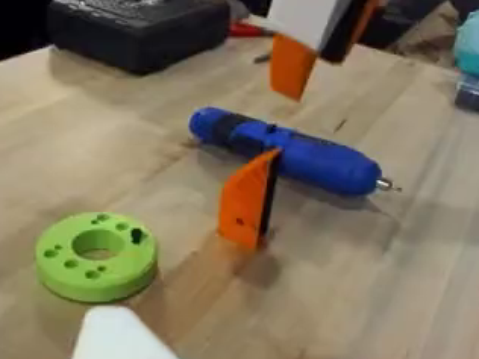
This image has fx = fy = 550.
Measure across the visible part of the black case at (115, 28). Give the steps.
True size ≈ 26.4 cm
Endpoints: (49, 28), (228, 28)
Apparent size = 228 - 49 = 179 px
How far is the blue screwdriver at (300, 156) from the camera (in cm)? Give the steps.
True size ≈ 21.9 cm
Endpoints: (190, 119), (393, 187)
Apparent size = √((393 - 190)² + (187 - 119)²) = 214 px
Distance = focal length · true size / apparent size = 550 · 21.9 / 214 = 56.3 cm
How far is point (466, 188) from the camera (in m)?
0.59
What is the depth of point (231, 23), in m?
0.91
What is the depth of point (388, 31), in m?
1.57
